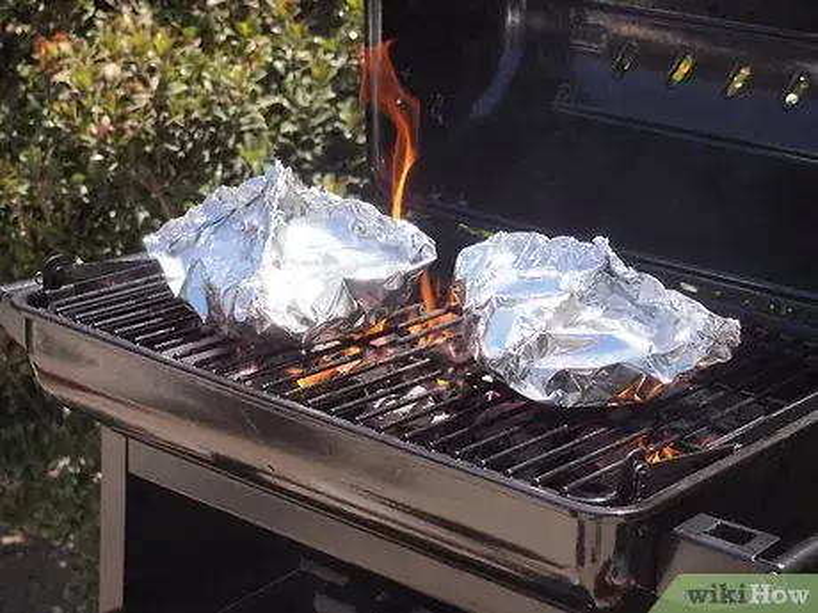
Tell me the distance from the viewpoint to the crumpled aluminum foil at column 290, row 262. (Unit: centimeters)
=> 177 cm.
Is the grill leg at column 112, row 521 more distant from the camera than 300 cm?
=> No.
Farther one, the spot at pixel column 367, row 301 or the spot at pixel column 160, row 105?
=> The spot at pixel column 160, row 105.
